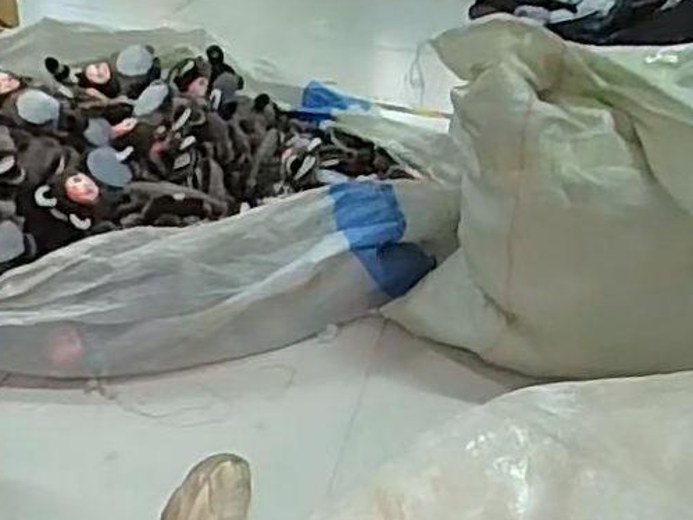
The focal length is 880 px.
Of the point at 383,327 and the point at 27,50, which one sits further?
the point at 27,50

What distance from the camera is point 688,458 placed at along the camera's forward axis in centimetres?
106.9

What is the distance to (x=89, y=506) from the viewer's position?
4.393ft

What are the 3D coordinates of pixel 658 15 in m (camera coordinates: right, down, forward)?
(0.620, -0.484, 1.789)

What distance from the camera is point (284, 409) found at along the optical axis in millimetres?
1440

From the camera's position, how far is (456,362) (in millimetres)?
1607

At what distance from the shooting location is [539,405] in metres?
1.184

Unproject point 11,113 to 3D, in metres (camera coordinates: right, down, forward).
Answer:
(-0.640, -0.280, 1.651)

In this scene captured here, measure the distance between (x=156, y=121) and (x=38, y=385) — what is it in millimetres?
570

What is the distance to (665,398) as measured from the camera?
1200 mm

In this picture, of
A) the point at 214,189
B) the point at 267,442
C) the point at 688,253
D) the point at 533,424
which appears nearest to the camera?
the point at 533,424

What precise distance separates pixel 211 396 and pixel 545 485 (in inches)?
25.80

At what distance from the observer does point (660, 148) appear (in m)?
1.364

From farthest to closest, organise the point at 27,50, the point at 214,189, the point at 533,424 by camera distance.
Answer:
1. the point at 27,50
2. the point at 214,189
3. the point at 533,424

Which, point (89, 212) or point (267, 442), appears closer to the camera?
point (267, 442)

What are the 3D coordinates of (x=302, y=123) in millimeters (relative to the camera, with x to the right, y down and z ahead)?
(-103, -317, 2035)

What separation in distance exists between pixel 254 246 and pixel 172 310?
18.5 cm

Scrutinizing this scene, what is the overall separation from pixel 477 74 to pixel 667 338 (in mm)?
626

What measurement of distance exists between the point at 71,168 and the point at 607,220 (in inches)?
38.77

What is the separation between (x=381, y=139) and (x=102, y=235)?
75.0 cm

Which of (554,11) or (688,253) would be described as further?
(554,11)

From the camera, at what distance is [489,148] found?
141.8 cm

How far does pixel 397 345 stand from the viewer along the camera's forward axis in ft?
5.376
